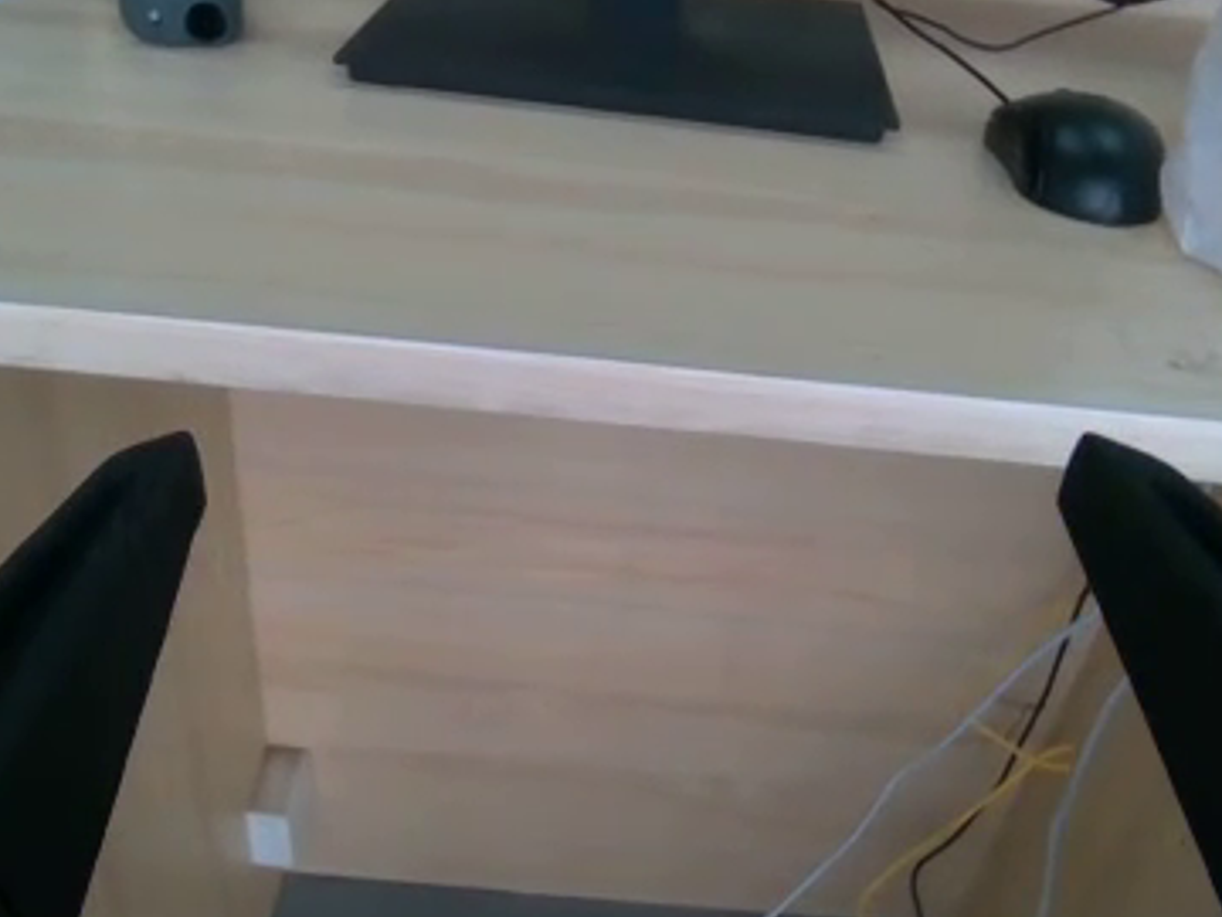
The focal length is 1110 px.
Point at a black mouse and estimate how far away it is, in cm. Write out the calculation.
Position in the image: (1077, 147)
Edges: (991, 152), (1164, 164)
Span in the image = sqrt((1164 - 991)**2 + (164 - 152)**2) = 173 px
Real span ~ 6.0 cm
Depth = focal length * real span / span in the image = 1110 * 6.0 / 173 = 38.5 cm
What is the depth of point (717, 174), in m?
0.39
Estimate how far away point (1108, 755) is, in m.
0.87
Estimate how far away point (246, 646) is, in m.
0.93
